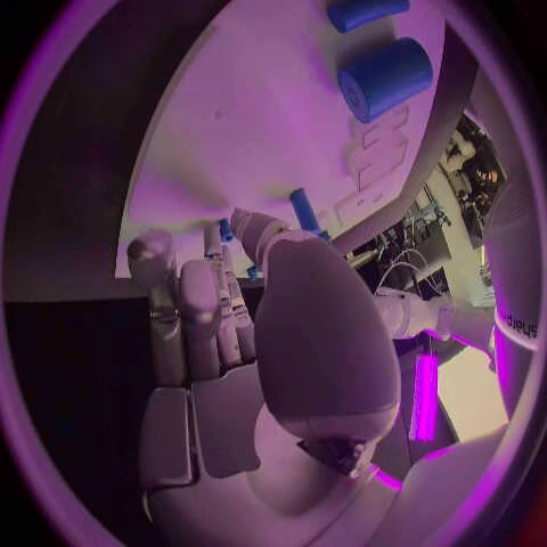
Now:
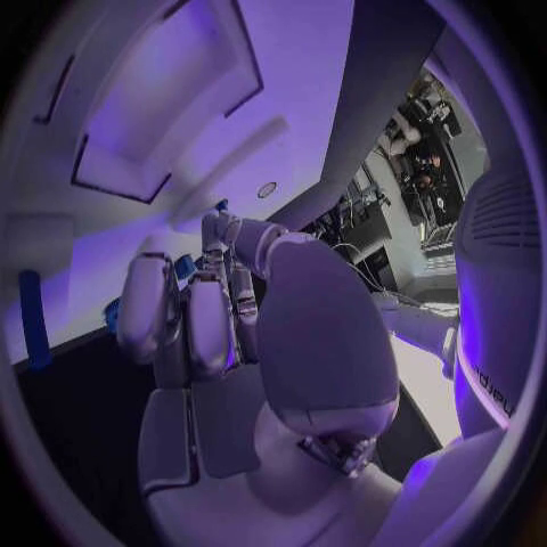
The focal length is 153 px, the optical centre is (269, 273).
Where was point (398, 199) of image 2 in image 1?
[458, 219]
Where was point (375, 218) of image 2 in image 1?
[435, 237]
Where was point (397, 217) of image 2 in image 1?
[457, 237]
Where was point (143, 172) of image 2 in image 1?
[365, 178]
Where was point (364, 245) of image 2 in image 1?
[424, 264]
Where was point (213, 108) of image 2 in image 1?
[387, 165]
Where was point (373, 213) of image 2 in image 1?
[433, 232]
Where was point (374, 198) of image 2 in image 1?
[434, 217]
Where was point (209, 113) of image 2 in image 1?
[385, 166]
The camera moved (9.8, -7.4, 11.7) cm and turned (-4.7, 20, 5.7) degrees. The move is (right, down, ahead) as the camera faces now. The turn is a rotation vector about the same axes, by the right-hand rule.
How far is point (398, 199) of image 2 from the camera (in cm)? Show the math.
Same point in image 1: (458, 219)
Lens distortion: too large to triangulate
Depth ≈ 206.0 cm
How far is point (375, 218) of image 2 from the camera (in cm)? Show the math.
Same point in image 1: (435, 237)
Lens distortion: too large to triangulate
Depth ≈ 124.2 cm
